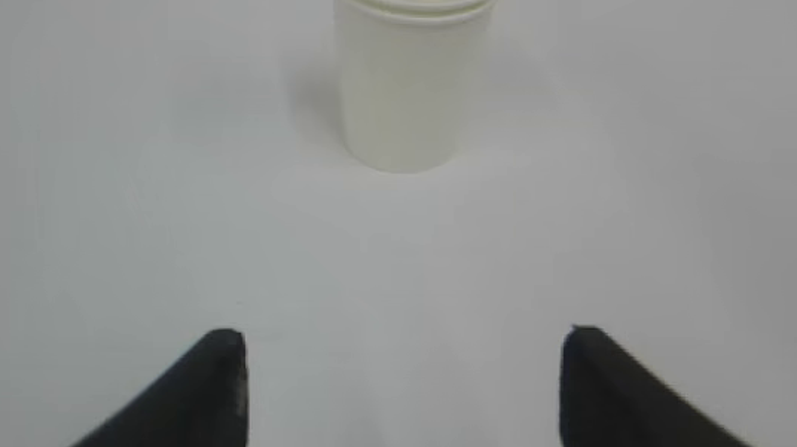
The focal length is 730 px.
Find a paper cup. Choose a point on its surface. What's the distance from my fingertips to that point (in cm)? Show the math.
Where the fingertips would meet: at (404, 381), depth: about 12.0 cm
Paper cup: at (411, 43), depth: about 27.3 cm
Ahead = object depth - fingertip depth = 27.3 - 12.0 = 15.3 cm
Right of the fingertips: about 0.5 cm
Down from the fingertips: about -8.6 cm
Distance = sqrt(ahead^2 + right^2 + down^2) = sqrt(15.3^2 + 0.5^2 + (-8.6)^2) = 17.6 cm
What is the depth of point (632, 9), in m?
0.452
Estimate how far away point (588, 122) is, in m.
0.359
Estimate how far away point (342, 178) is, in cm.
31.9
